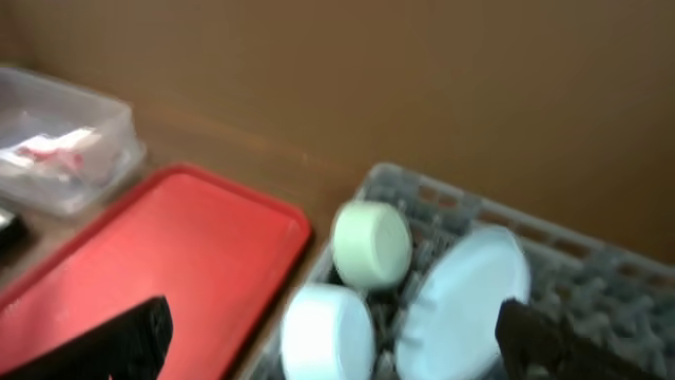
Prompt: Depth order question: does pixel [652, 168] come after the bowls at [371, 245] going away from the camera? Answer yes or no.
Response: Yes.

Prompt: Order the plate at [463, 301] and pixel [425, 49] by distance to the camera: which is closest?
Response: plate at [463, 301]

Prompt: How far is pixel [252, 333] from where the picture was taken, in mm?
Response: 427

